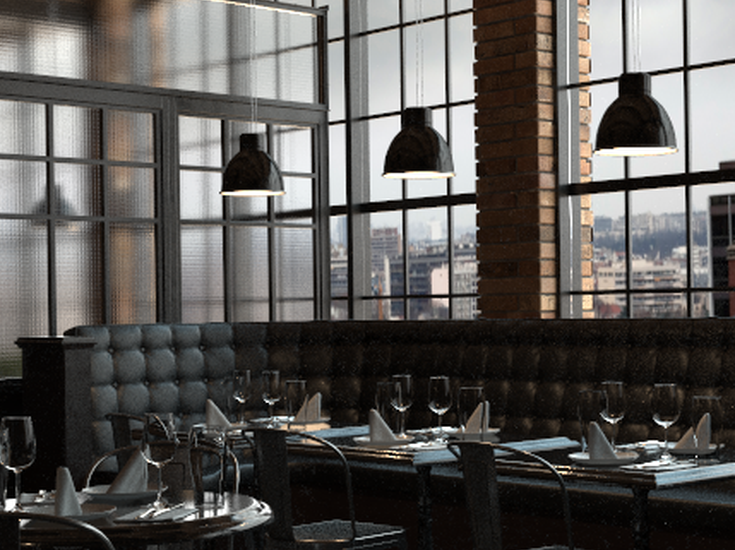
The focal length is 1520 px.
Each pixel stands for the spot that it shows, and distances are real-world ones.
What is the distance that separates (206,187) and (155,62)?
741 millimetres

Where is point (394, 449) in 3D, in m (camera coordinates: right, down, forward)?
(0.10, 0.63, 5.49)

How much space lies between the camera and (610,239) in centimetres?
764

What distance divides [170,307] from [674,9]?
318 cm

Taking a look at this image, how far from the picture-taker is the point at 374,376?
8084 mm

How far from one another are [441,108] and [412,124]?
111 inches

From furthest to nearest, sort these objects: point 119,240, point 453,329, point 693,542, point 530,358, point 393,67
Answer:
point 393,67
point 119,240
point 453,329
point 530,358
point 693,542

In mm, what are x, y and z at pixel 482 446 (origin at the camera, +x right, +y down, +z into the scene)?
(349, 521, 4594)

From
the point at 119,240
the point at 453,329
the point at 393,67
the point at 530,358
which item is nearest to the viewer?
the point at 530,358

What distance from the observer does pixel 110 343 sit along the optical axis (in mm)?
7783

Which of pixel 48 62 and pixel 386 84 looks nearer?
pixel 48 62

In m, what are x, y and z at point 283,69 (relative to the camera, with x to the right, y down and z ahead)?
(-0.48, -1.21, 9.05)

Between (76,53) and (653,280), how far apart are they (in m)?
3.26

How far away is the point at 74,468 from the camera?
24.6 feet

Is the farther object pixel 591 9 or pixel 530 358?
pixel 591 9

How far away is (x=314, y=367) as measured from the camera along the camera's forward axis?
821 cm

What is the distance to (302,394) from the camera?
6.47m

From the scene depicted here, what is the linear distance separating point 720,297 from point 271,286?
2.88m

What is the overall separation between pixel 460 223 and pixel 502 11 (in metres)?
1.24

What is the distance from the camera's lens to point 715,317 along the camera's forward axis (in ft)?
21.2

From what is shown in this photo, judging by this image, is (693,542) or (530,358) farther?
(530,358)

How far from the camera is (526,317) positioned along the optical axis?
7828 mm

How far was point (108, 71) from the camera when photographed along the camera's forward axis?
27.3ft
